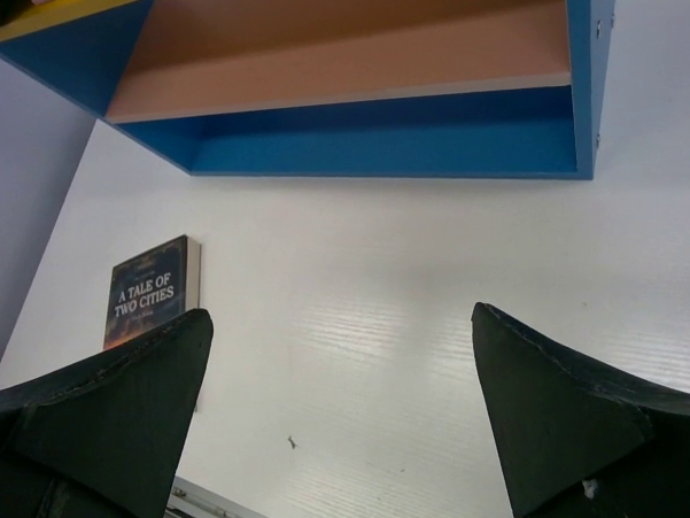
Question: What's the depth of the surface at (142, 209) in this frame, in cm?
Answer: 66cm

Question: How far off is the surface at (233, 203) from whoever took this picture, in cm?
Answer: 58cm

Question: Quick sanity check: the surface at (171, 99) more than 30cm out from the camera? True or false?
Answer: true

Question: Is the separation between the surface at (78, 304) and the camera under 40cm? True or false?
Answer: false

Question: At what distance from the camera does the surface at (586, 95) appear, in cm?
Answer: 27cm

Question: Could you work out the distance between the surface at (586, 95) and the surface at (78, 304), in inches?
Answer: 27in

